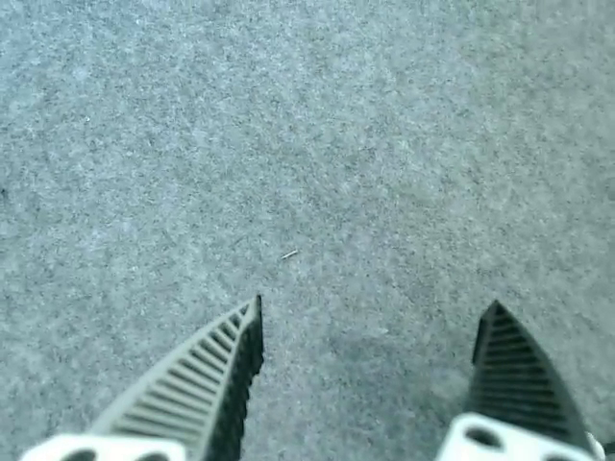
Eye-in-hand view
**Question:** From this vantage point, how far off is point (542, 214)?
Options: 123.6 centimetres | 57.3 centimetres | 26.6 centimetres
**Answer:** 26.6 centimetres

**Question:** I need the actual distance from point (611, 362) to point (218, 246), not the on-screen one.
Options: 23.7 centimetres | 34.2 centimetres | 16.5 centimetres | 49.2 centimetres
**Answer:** 23.7 centimetres

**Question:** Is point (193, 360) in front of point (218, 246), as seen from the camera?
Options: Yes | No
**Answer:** Yes

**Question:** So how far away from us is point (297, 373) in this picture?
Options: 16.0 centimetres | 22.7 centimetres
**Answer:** 22.7 centimetres

